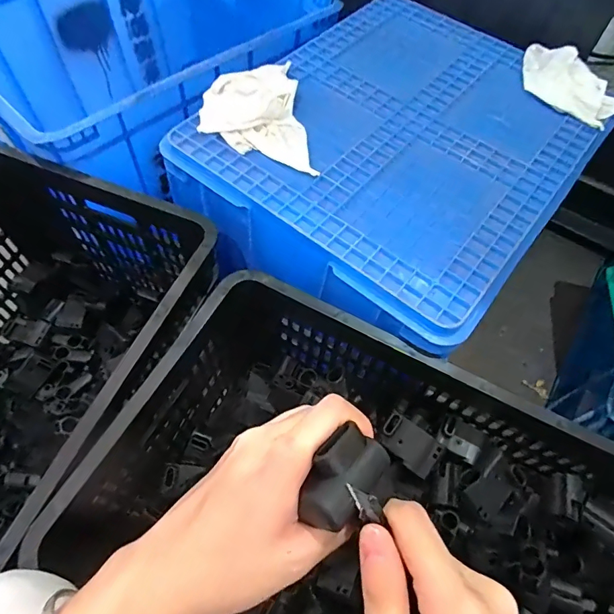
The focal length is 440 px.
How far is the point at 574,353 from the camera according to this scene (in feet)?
2.759

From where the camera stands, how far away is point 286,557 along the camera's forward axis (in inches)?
7.57

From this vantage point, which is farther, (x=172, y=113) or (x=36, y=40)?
(x=36, y=40)

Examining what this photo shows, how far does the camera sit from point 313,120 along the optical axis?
0.604 meters

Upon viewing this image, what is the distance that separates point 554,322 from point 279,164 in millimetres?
649

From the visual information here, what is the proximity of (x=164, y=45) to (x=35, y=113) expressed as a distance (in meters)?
0.325

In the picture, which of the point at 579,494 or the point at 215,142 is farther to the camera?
the point at 215,142

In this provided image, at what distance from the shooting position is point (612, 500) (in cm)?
47.5

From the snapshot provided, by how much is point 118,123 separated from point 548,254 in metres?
0.841

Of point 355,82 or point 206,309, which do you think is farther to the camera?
point 355,82

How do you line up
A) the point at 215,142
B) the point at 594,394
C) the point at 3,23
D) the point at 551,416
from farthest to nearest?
1. the point at 3,23
2. the point at 594,394
3. the point at 215,142
4. the point at 551,416

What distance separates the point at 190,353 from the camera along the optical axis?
47.5cm

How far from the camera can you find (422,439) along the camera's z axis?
0.483 metres

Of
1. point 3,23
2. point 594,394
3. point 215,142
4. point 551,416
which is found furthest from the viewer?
point 3,23

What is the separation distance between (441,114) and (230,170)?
316 millimetres

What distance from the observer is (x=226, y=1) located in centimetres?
93.1

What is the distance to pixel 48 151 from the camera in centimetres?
56.4

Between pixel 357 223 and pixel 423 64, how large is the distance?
0.334 metres

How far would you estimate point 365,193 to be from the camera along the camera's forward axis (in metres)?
0.552

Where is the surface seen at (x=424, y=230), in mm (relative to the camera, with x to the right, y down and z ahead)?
(142, -92, 530)

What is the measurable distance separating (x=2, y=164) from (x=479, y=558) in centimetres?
75.7

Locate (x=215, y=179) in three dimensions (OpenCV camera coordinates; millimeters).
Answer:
(-113, -158, 544)

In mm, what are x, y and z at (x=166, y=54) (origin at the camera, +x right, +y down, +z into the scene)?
(-329, -592, 1036)
